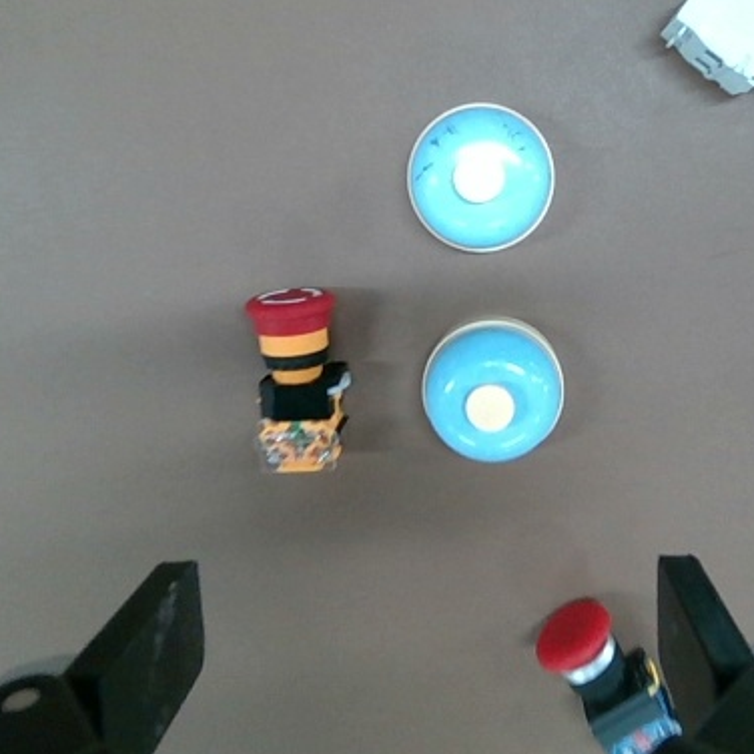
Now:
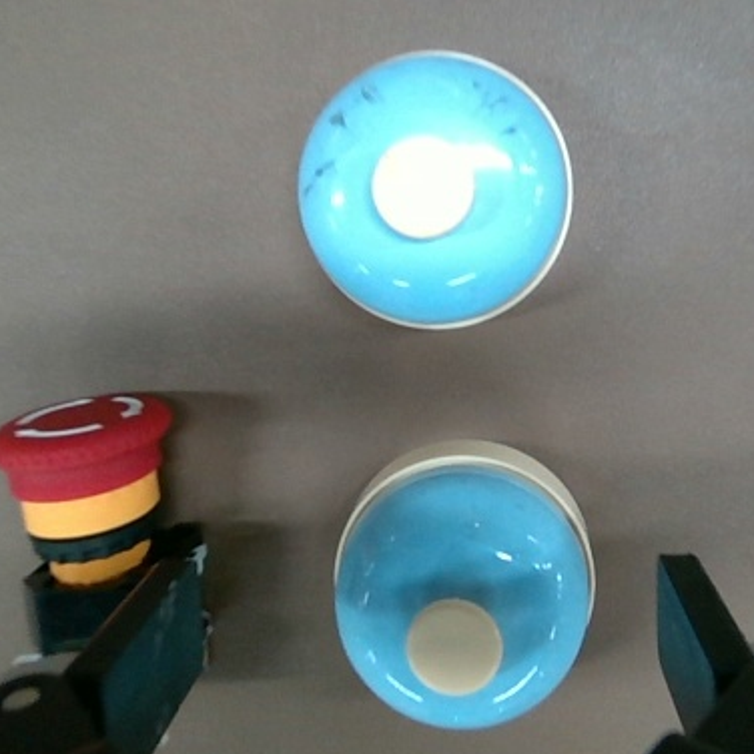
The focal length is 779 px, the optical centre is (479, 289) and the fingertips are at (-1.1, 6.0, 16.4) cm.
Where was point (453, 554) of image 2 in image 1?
[490, 366]
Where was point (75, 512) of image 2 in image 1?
[287, 343]
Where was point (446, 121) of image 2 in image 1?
[490, 144]
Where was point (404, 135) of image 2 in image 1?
[469, 151]
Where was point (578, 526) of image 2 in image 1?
[554, 361]
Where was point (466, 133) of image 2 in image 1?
[500, 150]
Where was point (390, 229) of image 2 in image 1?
[460, 198]
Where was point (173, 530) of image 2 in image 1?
[332, 364]
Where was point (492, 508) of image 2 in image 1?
[509, 345]
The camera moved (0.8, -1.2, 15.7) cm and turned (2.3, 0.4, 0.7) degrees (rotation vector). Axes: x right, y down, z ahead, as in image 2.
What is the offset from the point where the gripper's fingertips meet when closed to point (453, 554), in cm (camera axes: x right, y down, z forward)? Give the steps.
In image 1: (490, 366)
Lens distortion: small
Corrected for the turn = (490, 366) rotated by (-2.3, -0.4, -0.7) degrees = (486, 398)
Parallax in y = 398 - 554 = -156 px
Pixels from centre = 398 - 289 = 109 px
Depth = (focal length × move down - pixels from centre × move ahead) / parallax = (779 × (-1.2) - 109 × 15.7) / (-156) = (-934.8 - 1711.3) / (-156) = -2646.1 / (-156) = 17.0 cm
Right of the camera = (x - centre x) × depth / focal length = (453 - 479) × 17.0 / 779 = -0.6 cm
Down from the camera = (y - centre y) × depth / focal length = (554 - 289) × 17.0 / 779 = 5.8 cm
From the fingertips = (right, down, depth) - fingertips = (-0.6, 5.8, 17.0) - (-1.1, 6.0, 16.4) = (0.5, -0.2, 0.6) cm
Would closing now pinch that exact spot? maybe
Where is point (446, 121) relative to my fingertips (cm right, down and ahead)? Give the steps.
In image 1: (490, 144)
Lens distortion: small
Corrected for the turn = (490, 144) rotated by (-2.3, -0.4, -0.7) degrees = (483, 176)
Parallax in y = 176 - 121 = 55 px
Pixels from centre = 176 - 289 = -113 px
Depth = (focal length × move down - pixels from centre × move ahead) / parallax = (779 × (-1.2) - (-113) × 15.7) / 55 = (-934.8 - (-1774.1)) / 55 = 839.3 / 55 = 15.3 cm
Right of the camera = (x - centre x) × depth / focal length = (446 - 479) × 15.3 / 779 = -0.6 cm
Down from the camera = (y - centre y) × depth / focal length = (121 - 289) × 15.3 / 779 = -3.3 cm
From the fingertips = (right, down, depth) - fingertips = (-0.6, -3.3, 15.3) - (-1.1, 6.0, 16.4) = (0.5, -9.3, -1.1) cm
Would closing now pinch that exact spot? no
